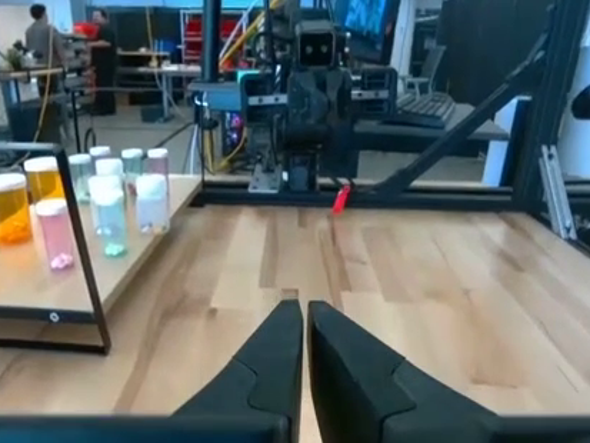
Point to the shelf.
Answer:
(16, 276)

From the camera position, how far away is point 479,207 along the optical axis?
0.595 metres

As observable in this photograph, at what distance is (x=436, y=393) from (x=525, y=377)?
11.76 inches

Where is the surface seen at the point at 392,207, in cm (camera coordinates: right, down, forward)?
(11.8, -1.6, 58.4)

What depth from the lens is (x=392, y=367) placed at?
71 millimetres

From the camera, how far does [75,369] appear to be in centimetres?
29.9

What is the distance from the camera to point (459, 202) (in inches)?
23.34

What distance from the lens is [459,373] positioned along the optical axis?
31.9 centimetres

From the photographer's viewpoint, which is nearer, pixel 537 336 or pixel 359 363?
pixel 359 363

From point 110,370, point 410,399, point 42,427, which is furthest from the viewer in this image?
point 110,370

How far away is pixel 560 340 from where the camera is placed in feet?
1.159

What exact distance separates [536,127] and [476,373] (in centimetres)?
45.1

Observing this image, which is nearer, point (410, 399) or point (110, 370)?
point (410, 399)

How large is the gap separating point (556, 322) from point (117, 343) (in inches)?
13.35

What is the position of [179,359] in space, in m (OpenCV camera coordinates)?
(-0.081, 0.096, 0.314)

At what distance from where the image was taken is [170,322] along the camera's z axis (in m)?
0.350

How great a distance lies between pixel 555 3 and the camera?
2.033 ft

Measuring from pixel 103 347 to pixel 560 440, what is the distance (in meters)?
0.334
